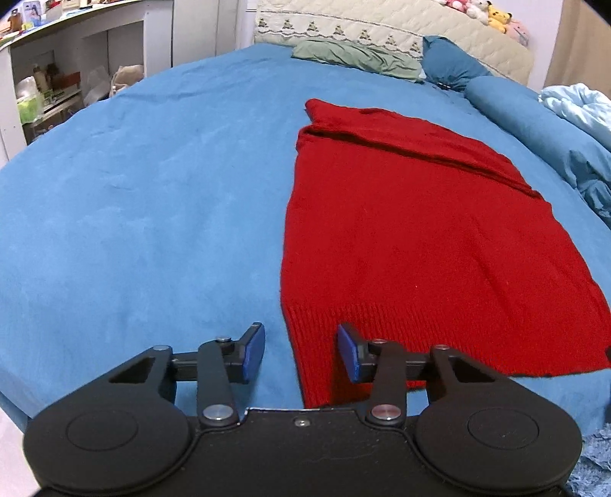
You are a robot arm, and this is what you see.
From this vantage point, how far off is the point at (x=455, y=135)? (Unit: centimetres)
around 52.0 centimetres
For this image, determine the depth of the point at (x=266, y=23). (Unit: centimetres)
around 129.3 centimetres
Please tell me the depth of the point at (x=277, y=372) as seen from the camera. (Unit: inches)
around 5.7 inches
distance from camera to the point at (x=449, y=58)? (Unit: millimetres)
around 1158 millimetres
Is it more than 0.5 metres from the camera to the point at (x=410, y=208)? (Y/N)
N
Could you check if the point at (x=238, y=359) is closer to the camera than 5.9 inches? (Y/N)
Y
